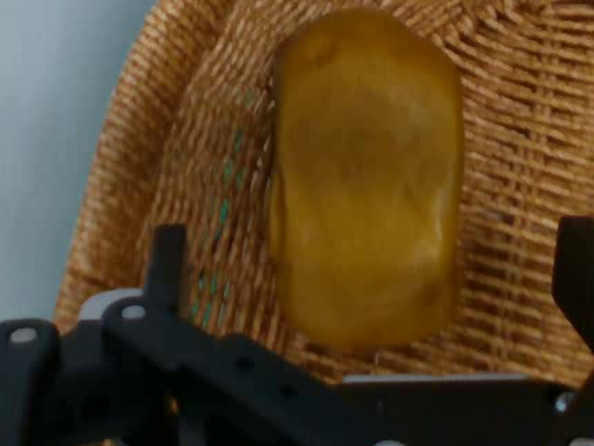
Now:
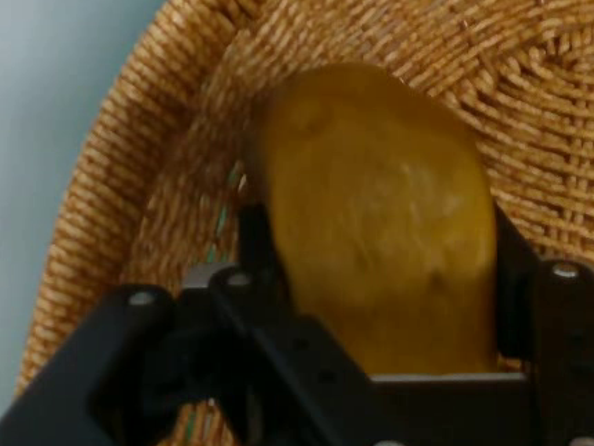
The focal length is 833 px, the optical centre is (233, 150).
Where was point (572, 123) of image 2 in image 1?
[539, 60]
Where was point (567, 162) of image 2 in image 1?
[533, 92]
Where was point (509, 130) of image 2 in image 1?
[485, 66]
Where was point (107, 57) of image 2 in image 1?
[131, 34]
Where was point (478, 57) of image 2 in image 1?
[461, 4]
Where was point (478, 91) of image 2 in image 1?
[460, 33]
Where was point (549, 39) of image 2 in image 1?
out of view
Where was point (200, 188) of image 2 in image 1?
[222, 104]
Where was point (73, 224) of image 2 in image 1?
[119, 116]
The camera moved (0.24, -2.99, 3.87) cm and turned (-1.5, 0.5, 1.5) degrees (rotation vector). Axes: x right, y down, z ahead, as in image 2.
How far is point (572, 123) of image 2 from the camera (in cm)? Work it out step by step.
In image 1: (539, 60)
Lens distortion: small
Without the rotation = (539, 60) rotated by (1.5, -0.5, -1.5) degrees = (529, 30)
Shift in y = 30 - 123 = -93 px
Pixels from centre = 30 - 150 = -120 px
Depth = (focal length * move down - pixels from centre * move ahead) / shift = (833 * (-2.99) - (-120) * 3.87) / (-93) = (-2490.67 - (-464.4)) / (-93) = -2026.27 / (-93) = 21.8 cm
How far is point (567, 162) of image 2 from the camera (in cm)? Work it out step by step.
In image 1: (533, 92)
Lens distortion: small
Without the rotation = (533, 92) rotated by (1.5, -0.5, -1.5) degrees = (524, 63)
Shift in y = 63 - 162 = -99 px
Pixels from centre = 63 - 150 = -87 px
Depth = (focal length * move down - pixels from centre * move ahead) / shift = (833 * (-2.99) - (-87) * 3.87) / (-99) = (-2490.67 - (-336.69)) / (-99) = -2153.98 / (-99) = 21.8 cm
